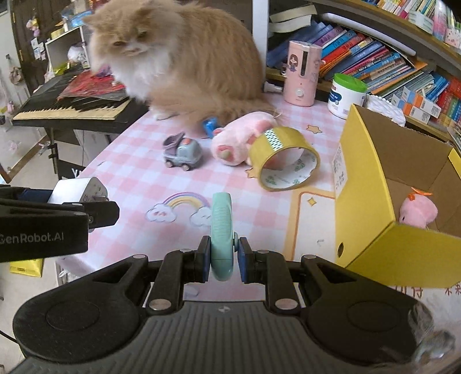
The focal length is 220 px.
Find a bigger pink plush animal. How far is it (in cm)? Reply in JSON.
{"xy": [239, 138], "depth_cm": 30.3}
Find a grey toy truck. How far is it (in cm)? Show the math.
Location: (182, 152)
Edges: (163, 151), (202, 151)
Size in pixels = 202 - 163 = 39 px
Real size ≈ 6.1 cm
Depth = focal length * real size / size in pixels = 220 * 6.1 / 39 = 34.4 cm
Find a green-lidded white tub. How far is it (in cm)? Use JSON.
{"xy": [347, 95], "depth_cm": 41.3}
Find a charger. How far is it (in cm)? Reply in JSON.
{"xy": [75, 188], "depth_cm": 14.2}
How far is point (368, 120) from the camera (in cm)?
26.1
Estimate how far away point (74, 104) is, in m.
0.480
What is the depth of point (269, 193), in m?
0.301
